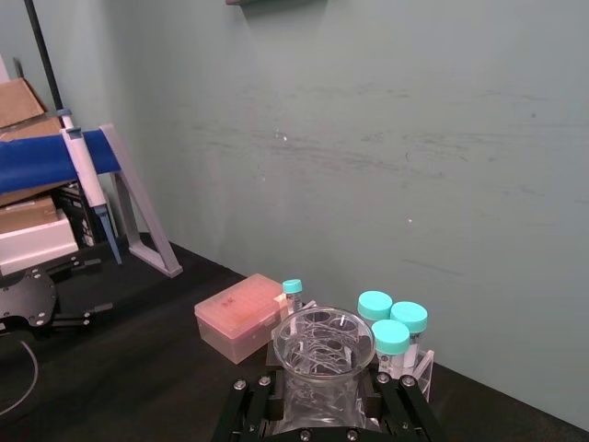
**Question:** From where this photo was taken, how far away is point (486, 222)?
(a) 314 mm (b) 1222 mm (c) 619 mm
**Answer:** c

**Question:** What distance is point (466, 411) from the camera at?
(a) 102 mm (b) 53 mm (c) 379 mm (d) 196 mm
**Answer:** c

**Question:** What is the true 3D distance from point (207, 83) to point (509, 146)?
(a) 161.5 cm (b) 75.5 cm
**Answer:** b

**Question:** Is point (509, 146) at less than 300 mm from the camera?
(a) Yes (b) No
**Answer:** b

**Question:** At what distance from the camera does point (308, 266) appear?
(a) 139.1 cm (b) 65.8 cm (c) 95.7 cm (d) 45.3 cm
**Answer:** c

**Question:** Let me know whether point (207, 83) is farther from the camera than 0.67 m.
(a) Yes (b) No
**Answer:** a

